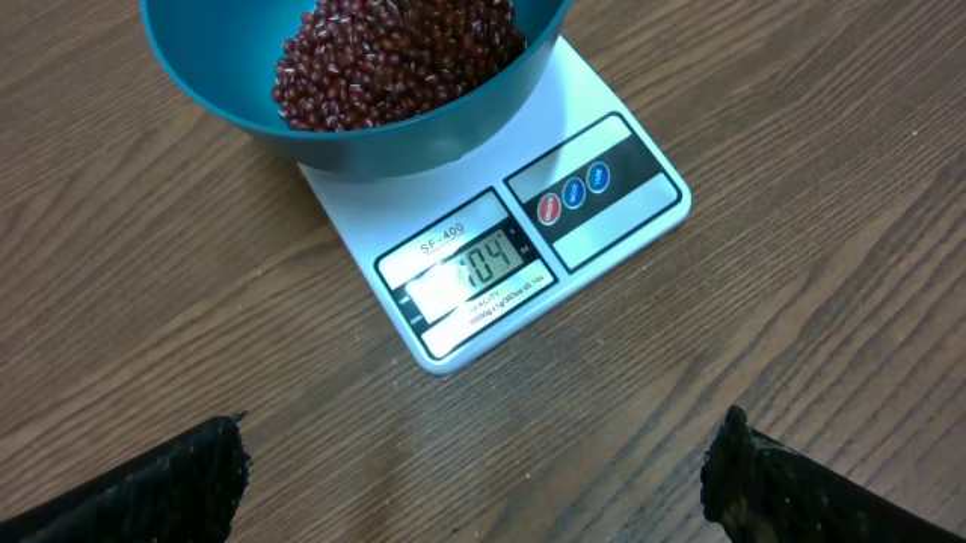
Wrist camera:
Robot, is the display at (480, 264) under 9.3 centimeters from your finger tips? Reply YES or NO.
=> NO.
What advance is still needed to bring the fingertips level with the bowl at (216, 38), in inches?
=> 6.3
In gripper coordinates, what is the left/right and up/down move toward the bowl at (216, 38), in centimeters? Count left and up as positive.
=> [+11.5, +7.1]
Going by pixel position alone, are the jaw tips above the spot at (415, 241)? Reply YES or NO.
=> NO.
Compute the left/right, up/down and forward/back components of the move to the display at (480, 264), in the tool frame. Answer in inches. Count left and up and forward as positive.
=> [+0.1, -1.0, +5.3]
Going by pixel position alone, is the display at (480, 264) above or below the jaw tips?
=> Above.
